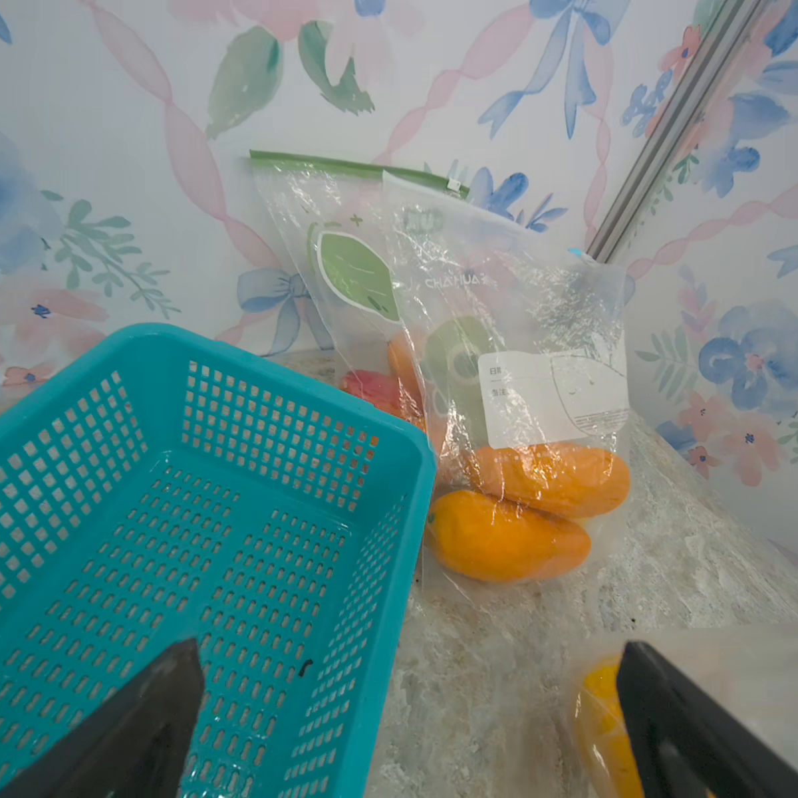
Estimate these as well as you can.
- Say whether the basket near (x=156, y=342) is left of the gripper. Return a boolean.
- True
- Along the gripper's axis, how far is the basket near (x=156, y=342) ahead of the jaws (inches)? Round it. Reply in plain English.
- 11 inches.
